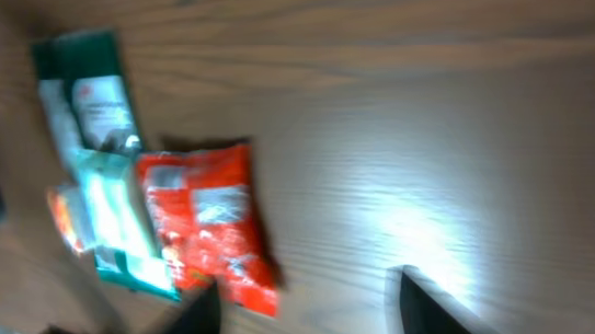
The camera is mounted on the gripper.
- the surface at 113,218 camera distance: 37 cm
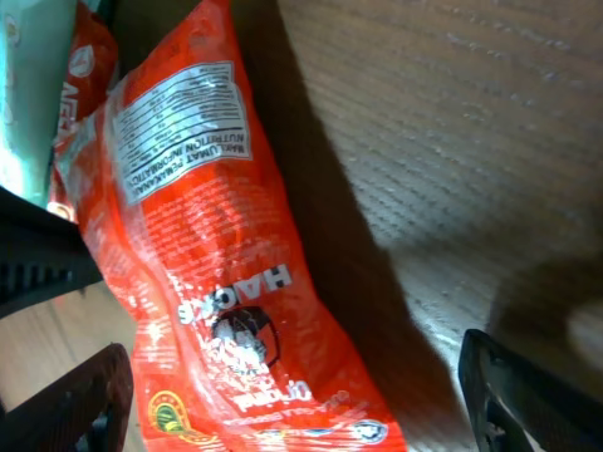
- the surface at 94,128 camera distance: 14 cm
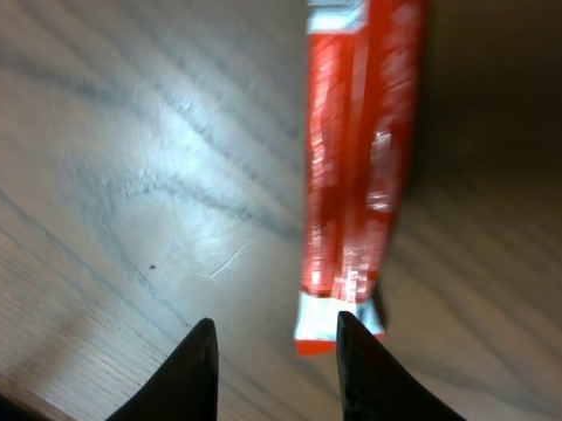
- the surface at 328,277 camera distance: 13 cm
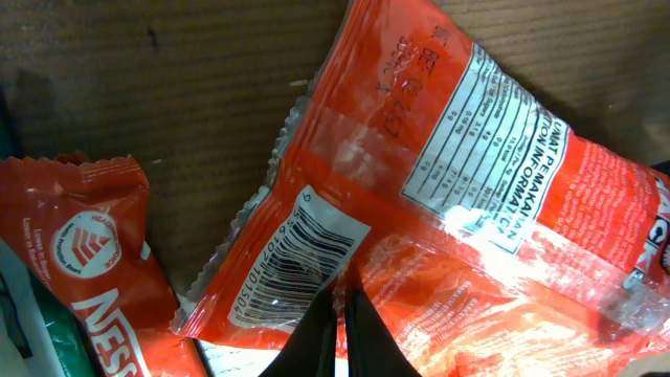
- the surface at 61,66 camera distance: 8 cm
